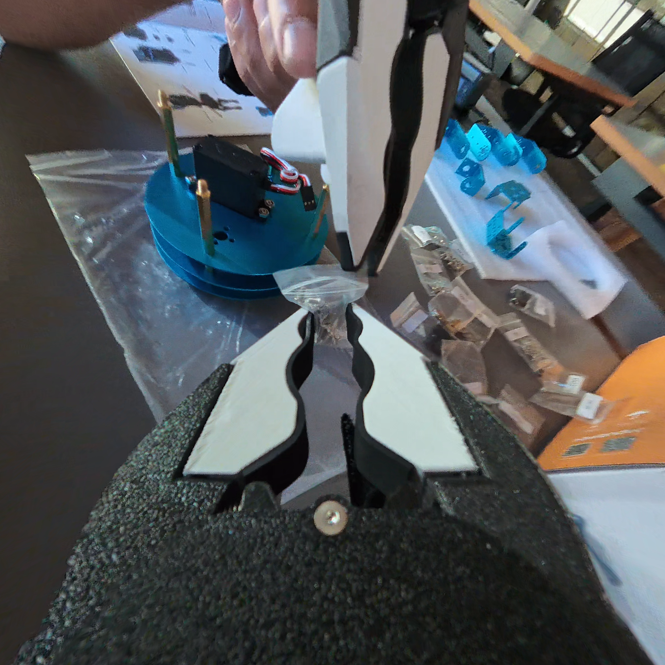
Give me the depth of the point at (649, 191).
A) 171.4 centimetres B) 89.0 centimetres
B
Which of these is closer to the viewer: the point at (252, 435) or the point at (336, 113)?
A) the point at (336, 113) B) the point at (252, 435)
B
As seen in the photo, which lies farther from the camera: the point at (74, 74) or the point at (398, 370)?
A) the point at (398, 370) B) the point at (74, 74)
B
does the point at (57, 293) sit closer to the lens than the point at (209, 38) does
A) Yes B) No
A
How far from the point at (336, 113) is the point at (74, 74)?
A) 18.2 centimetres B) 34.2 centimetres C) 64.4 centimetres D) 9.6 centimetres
B
